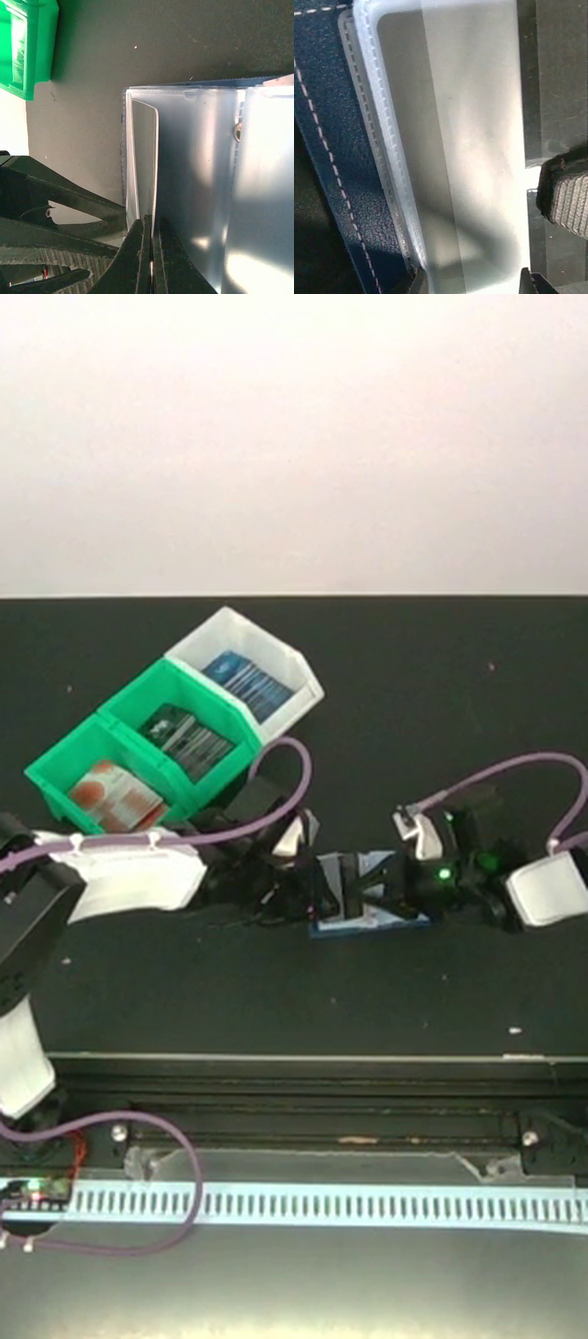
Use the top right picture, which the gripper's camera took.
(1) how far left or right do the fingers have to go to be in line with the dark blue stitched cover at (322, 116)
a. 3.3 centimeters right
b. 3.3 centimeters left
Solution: b
